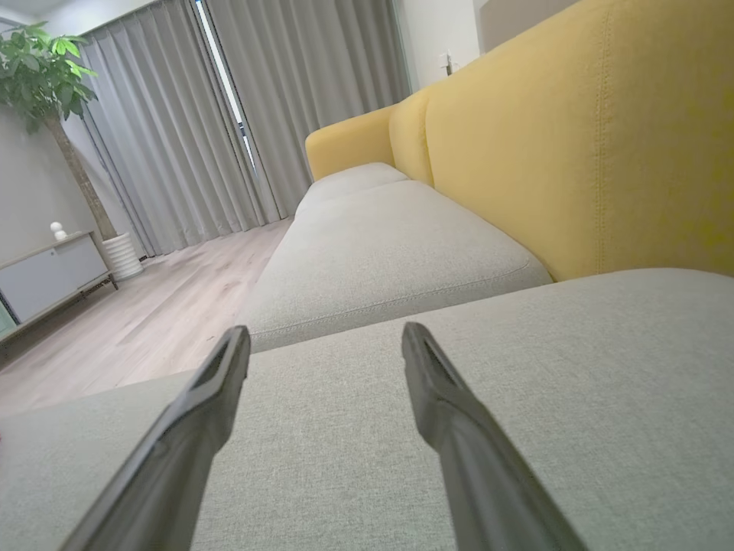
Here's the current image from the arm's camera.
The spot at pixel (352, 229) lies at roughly 0.94 m from the camera.
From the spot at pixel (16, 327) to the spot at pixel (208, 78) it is 2.52 m.
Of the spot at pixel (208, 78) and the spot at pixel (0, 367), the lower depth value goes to the spot at pixel (0, 367).
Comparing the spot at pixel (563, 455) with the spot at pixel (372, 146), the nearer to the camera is the spot at pixel (563, 455).
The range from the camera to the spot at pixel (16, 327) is 1.82 m.
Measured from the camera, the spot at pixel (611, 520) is 0.19 m away.
